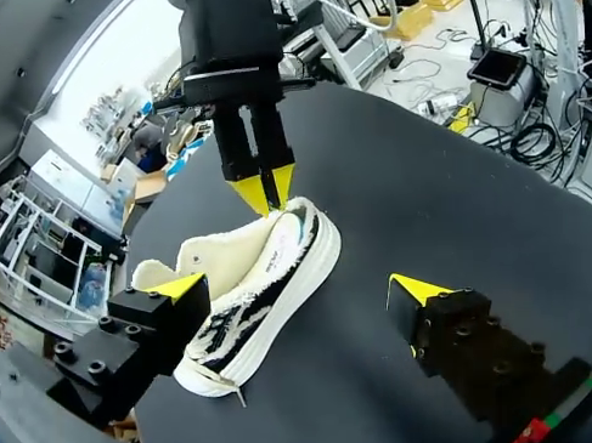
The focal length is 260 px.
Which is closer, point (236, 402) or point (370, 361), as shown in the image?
point (370, 361)

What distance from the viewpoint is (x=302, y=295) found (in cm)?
25.0

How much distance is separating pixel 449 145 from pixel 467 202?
0.072 meters

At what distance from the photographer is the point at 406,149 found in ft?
0.849

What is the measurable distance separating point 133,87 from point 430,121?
470.0cm

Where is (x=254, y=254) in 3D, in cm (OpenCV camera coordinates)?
(-4.5, 3.6, 27.8)

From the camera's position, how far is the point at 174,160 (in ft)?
4.215

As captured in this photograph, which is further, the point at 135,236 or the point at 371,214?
the point at 135,236

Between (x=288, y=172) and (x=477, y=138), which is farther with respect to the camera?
(x=477, y=138)

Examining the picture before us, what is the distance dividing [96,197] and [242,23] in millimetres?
4554

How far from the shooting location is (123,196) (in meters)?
3.246

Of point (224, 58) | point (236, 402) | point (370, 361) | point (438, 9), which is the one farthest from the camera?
point (438, 9)

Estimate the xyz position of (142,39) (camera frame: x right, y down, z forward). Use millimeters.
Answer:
(-2587, -2893, 2875)

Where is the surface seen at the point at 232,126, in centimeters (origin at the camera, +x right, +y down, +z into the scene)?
(-4.6, -6.8, 17.3)

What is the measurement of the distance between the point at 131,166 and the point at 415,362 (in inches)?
159.06

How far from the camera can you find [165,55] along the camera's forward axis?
3.177 m

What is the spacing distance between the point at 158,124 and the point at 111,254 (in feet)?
6.966

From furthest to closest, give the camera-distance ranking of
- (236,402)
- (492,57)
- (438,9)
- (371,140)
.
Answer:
(438,9), (492,57), (371,140), (236,402)

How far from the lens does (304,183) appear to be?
33.2 cm

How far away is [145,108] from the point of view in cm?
348.1

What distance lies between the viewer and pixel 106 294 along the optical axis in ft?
8.883

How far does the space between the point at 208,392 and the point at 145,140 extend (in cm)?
403.7

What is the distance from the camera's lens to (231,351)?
217 mm
